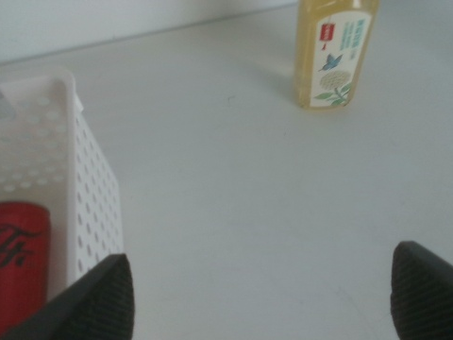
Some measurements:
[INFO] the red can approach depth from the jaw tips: 6.6in.
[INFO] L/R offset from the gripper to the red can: 7.2in to the left.
